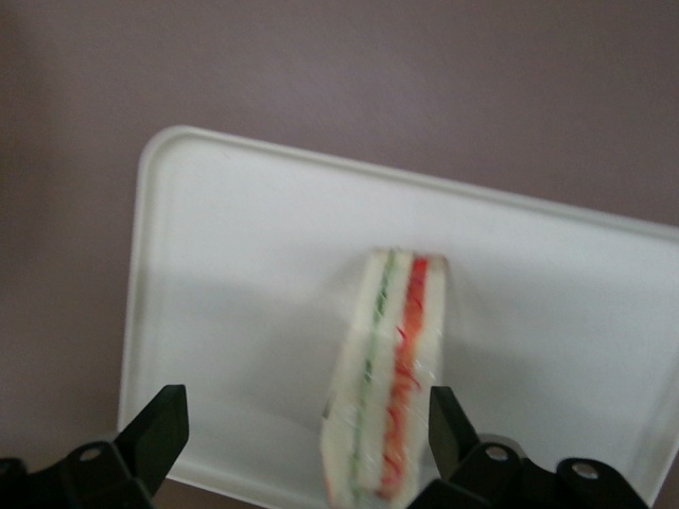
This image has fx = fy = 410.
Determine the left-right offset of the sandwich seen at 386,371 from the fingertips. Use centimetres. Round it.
For the sandwich seen at 386,371: 4 centimetres to the right.
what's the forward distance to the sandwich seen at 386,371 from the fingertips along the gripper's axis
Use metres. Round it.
0.06 metres ahead.
